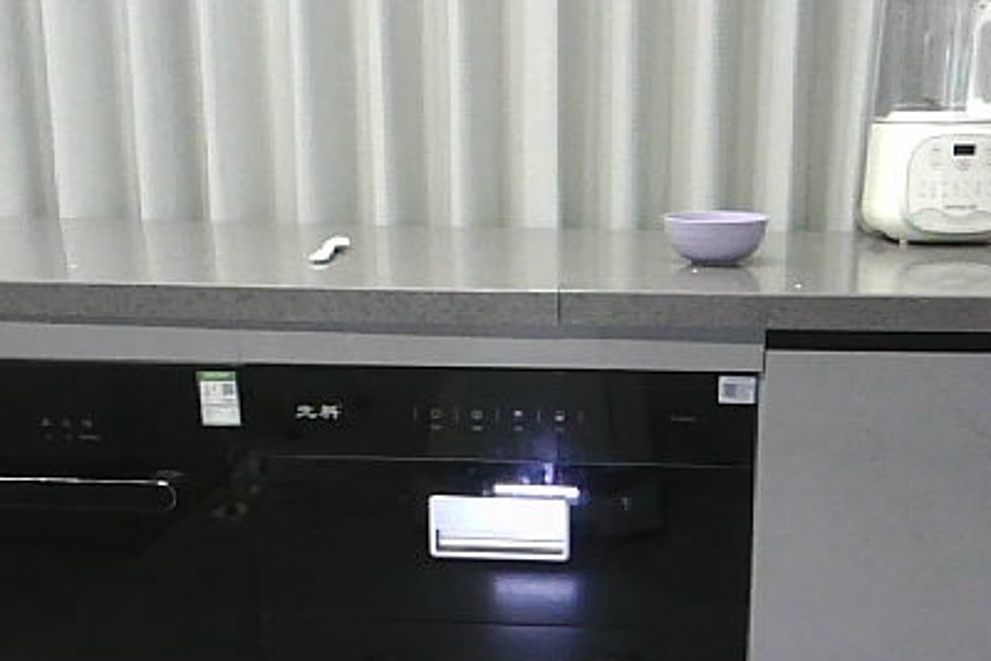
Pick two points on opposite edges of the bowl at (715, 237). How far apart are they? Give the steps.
True size ≈ 11.2 cm
Edges: (670, 237), (761, 237)
Size in pixels = 761 − 670 = 91 px
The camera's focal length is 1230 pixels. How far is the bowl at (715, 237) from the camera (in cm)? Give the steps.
Distance = focal length × true size / size in pixels = 1230 × 11.2 / 91 = 151.4 cm
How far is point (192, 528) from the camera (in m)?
1.463
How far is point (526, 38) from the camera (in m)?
1.878
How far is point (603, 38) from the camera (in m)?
1.881
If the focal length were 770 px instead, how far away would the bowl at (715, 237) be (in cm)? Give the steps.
Distance = focal length × true size / size in pixels = 770 × 11.2 / 91 = 94.8 cm
